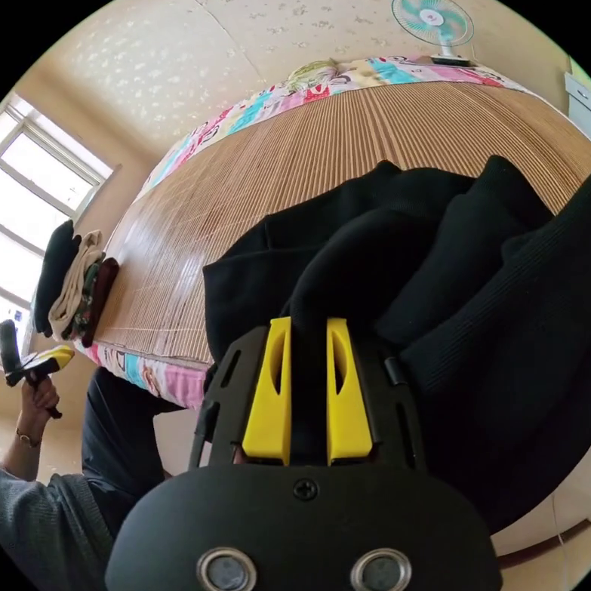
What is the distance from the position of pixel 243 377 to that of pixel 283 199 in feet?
0.870

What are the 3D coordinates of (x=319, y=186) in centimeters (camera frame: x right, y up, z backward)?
(3.1, 14.6, -26.5)

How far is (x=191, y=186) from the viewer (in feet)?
1.744

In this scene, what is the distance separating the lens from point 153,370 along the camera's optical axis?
0.859 ft

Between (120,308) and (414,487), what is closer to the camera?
(414,487)

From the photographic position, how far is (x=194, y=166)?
642 millimetres

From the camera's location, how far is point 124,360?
1.057 feet

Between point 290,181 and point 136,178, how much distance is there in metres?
1.941

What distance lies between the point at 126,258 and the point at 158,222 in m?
0.185

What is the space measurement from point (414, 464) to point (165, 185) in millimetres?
1042

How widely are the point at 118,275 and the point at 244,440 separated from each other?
741 millimetres

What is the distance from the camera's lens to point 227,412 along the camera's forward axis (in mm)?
65

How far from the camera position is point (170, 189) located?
2.126 ft

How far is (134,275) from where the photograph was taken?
1.490 feet

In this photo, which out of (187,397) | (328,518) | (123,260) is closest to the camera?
(328,518)

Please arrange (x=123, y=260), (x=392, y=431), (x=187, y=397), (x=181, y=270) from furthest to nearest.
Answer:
(x=123, y=260)
(x=181, y=270)
(x=187, y=397)
(x=392, y=431)

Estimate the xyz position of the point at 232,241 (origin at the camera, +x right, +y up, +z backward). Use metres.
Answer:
(-0.089, 0.077, -0.289)

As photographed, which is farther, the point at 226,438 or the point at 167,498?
the point at 226,438

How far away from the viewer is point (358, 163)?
26.0 centimetres

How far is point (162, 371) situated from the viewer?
0.249 m

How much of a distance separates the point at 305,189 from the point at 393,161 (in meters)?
0.125

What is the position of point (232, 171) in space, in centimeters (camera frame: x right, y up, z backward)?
(-14.3, 28.3, -43.3)

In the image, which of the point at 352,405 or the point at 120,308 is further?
the point at 120,308
